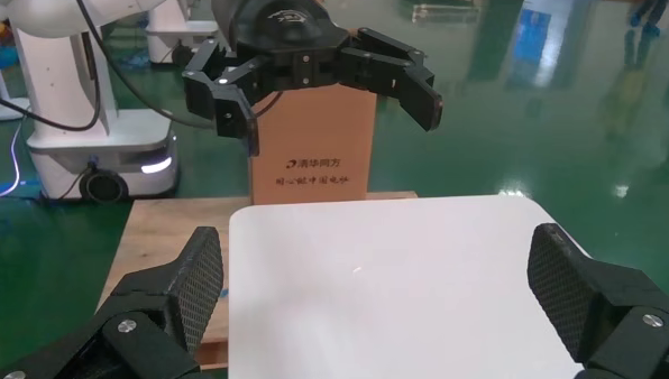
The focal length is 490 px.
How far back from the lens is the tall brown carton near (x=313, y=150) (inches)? ~61.7 in
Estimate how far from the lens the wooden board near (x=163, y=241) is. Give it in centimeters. ~171.8 cm
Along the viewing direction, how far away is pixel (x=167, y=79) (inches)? ~144.1 in
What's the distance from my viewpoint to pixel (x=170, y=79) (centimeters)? ~366.1 cm
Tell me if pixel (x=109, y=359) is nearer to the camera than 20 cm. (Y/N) Y
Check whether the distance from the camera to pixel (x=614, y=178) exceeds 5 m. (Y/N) N
